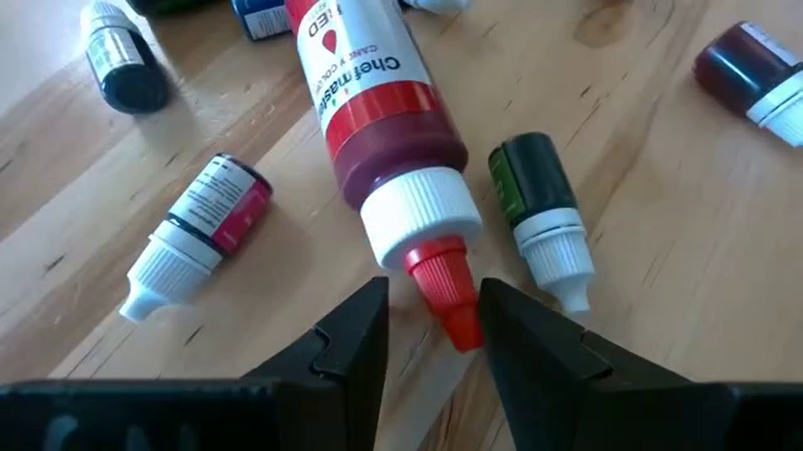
For the pointed red cap at 447,282 versus the red bottle at 375,113, the item nearer the tool tip is the pointed red cap.
